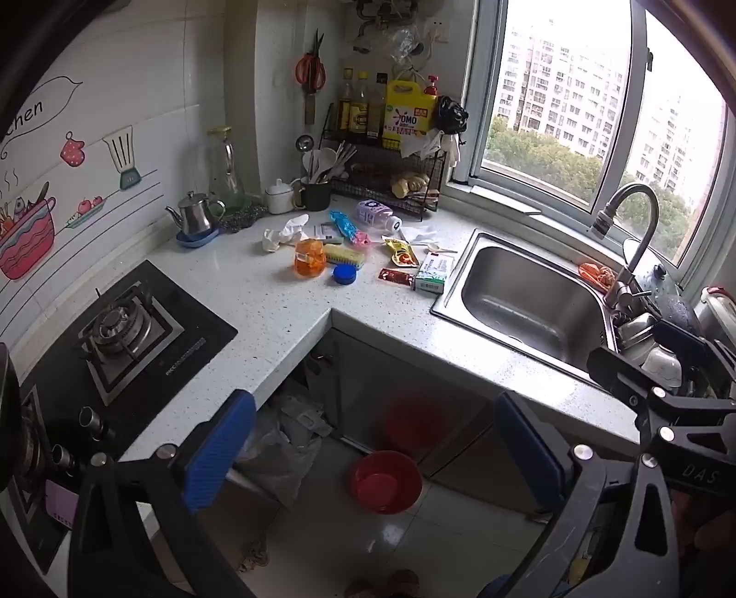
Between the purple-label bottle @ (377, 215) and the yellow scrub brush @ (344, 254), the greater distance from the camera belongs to the purple-label bottle.
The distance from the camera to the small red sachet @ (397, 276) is 55.3 cm.
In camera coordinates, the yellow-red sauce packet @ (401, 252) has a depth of 60.5 cm.
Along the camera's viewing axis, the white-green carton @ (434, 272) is 53.7 cm out.
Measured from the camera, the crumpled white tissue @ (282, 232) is 56.6 cm away.
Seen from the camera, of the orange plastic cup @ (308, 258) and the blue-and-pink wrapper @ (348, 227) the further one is the blue-and-pink wrapper.
